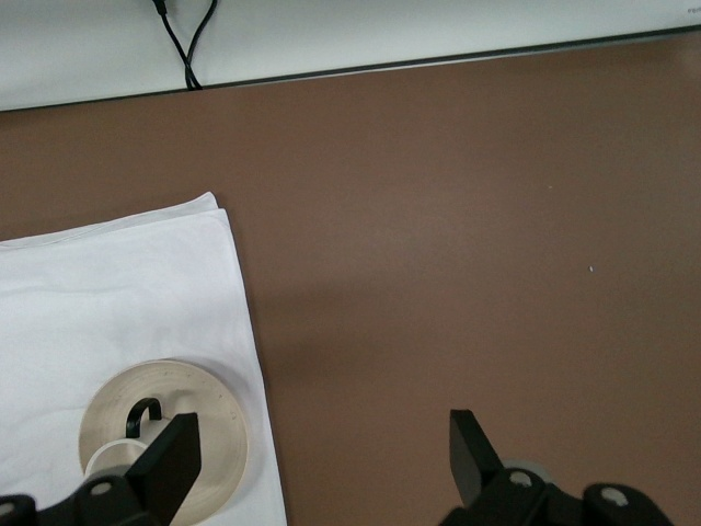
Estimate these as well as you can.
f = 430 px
> For pixel (619, 492) and pixel (647, 196), whose distance to the camera is larger? Reply in plain English.
Pixel (647, 196) is farther.
> Please report the distance between the lens and pixel (610, 158). Reply in plain English.
It's 58.8 centimeters away.
> How far from pixel (300, 240) is pixel (44, 244)? Reply in plain English.
They're about 35.8 centimeters apart.
> Tell me the distance from the camera to pixel (54, 135). Reply in plain English.
It's 59.0 centimeters away.
